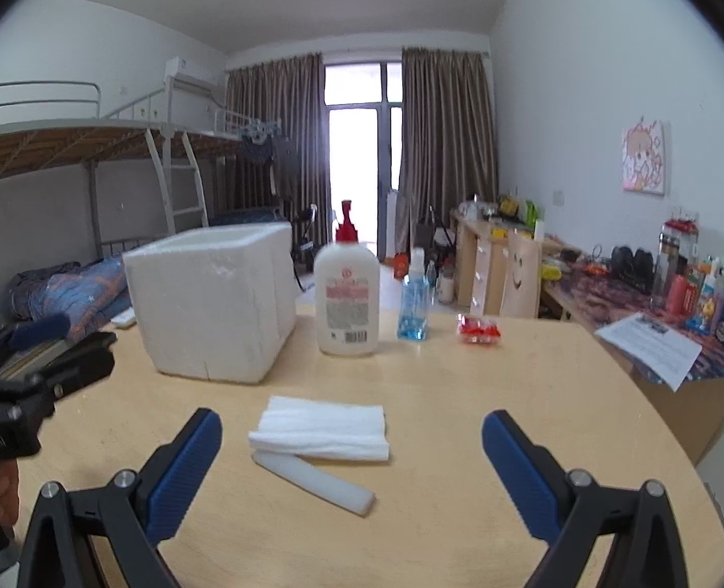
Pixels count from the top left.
distant one of point (214, 363), point (207, 144): Point (207, 144).
point (292, 187) depth (from camera): 349.4 centimetres.
measured distance point (348, 417) to point (441, 296): 248.6 centimetres.
point (511, 445) observed depth: 8.1 centimetres.
point (441, 296) camera distance: 266.0 centimetres.
nearer the camera, point (258, 540) or point (348, 417): Point (258, 540).
